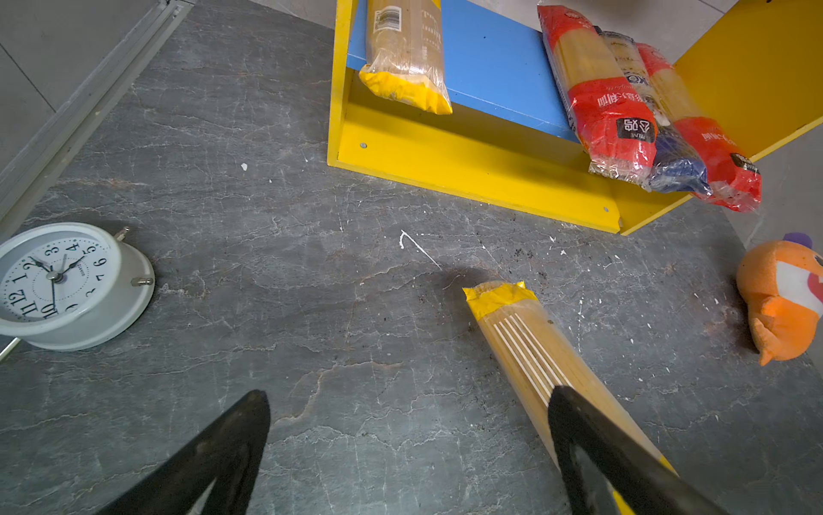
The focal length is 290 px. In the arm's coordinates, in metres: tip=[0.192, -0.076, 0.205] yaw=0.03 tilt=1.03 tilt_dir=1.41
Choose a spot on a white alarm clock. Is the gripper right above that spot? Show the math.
White alarm clock: at (78, 280)
Spot straight below the gripper: (343, 422)
Gap right in the image ≈ -0.206 m
Gap up in the image ≈ 0.085 m
Image right, in the arm's axes = (cos(yaw), sin(yaw)) = (cos(0.03), sin(0.03)) = (1.000, 0.030)
Image up, in the arm's axes = (-sin(yaw), cos(yaw)) = (-0.030, 1.000)
Move = gap right × image right + gap up × image up = -0.206 × (1.000, 0.030) + 0.085 × (-0.030, 1.000) = (-0.209, 0.079) m
New position = tip + move = (0.192, -0.076) + (-0.209, 0.079) = (-0.017, 0.003) m
Distance to move = √((-0.209)² + 0.079²) = 0.223 m
Lined up (within 0.02 m)? 0.223 ≥ 0.02, so no
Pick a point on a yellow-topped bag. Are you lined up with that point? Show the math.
Yellow-topped bag: at (404, 76)
Spot straight below the gripper: (343, 422)
Gap right in the image ≈ 0.007 m
Gap up in the image ≈ 0.220 m
Image right, in the arm's axes = (cos(yaw), sin(yaw)) = (cos(0.03), sin(0.03)) = (1.000, 0.030)
Image up, in the arm's axes = (-sin(yaw), cos(yaw)) = (-0.030, 1.000)
Move = gap right × image right + gap up × image up = 0.007 × (1.000, 0.030) + 0.220 × (-0.030, 1.000) = (0.000, 0.220) m
New position = tip + move = (0.192, -0.076) + (0.000, 0.220) = (0.192, 0.144) m
Distance to move = √(0.000² + 0.220²) = 0.220 m
Lined up (within 0.02 m)? 0.220 ≥ 0.02, so no
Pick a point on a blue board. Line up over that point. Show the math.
Blue board: at (498, 74)
Spot straight below the gripper: (343, 422)
Gap right in the image ≈ 0.127 m
Gap up in the image ≈ 0.320 m
Image right, in the arm's axes = (cos(yaw), sin(yaw)) = (cos(0.03), sin(0.03)) = (1.000, 0.030)
Image up, in the arm's axes = (-sin(yaw), cos(yaw)) = (-0.030, 1.000)
Move = gap right × image right + gap up × image up = 0.127 × (1.000, 0.030) + 0.320 × (-0.030, 1.000) = (0.117, 0.324) m
New position = tip + move = (0.192, -0.076) + (0.117, 0.324) = (0.309, 0.248) m
Distance to move = √(0.117² + 0.324²) = 0.344 m
Lined up already (within 0.02 m)? 0.344 ≥ 0.02, so no
